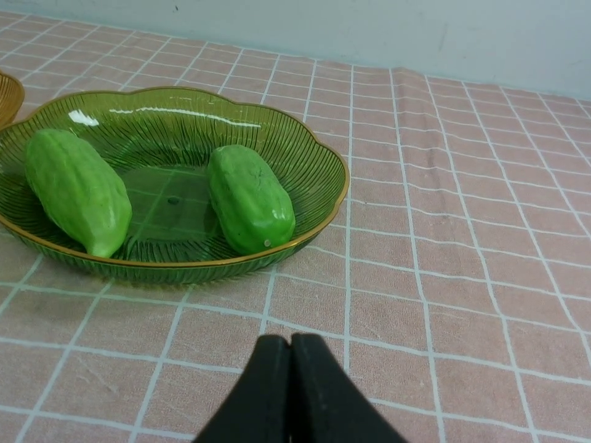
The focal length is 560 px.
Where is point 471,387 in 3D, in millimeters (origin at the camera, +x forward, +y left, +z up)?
(303, -94, -89)

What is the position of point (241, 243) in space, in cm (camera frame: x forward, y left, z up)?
(34.9, 3.4, -1.4)

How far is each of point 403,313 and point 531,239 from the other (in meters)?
0.147

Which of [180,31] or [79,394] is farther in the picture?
[180,31]

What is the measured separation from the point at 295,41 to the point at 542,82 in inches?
12.13

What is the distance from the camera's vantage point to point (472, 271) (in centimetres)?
38.8

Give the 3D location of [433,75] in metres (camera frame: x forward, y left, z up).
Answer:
(0.716, -0.172, 0.183)

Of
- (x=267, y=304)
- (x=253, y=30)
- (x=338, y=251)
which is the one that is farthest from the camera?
(x=253, y=30)

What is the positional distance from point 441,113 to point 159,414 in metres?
0.466

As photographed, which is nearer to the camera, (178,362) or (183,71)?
(178,362)

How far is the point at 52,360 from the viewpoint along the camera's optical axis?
28.3 centimetres

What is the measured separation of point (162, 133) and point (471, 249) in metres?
0.260

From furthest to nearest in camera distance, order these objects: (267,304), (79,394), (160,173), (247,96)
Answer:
(247,96) → (160,173) → (267,304) → (79,394)

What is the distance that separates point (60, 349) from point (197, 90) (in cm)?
25.7

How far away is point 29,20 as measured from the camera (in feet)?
2.303

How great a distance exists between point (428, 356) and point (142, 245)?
7.60 inches

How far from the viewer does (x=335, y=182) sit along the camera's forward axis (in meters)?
0.401

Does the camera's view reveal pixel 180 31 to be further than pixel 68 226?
Yes

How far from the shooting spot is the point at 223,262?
1.009 ft

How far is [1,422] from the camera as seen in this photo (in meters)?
0.251

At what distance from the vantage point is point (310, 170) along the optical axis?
1.409 feet

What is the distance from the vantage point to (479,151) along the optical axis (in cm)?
54.9

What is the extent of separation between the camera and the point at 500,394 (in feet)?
0.990
